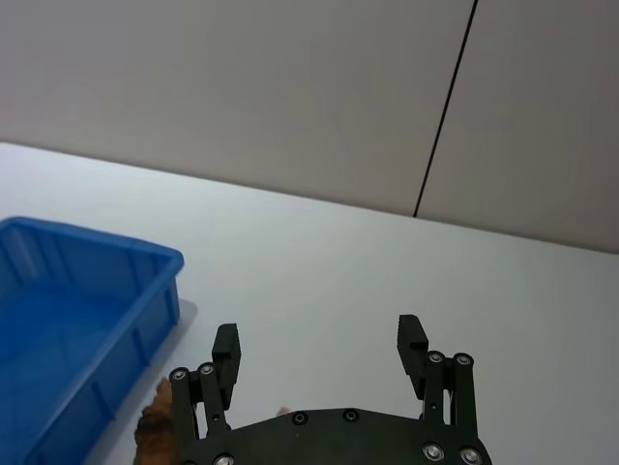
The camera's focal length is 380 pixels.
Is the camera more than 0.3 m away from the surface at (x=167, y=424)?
No

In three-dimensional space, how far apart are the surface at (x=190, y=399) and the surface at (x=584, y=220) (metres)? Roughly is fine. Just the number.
0.54

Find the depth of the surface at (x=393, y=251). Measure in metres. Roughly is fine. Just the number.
0.47

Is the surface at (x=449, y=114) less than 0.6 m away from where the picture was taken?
Yes

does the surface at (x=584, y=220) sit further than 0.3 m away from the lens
Yes

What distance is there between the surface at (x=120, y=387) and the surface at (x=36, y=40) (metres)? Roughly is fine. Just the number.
0.51

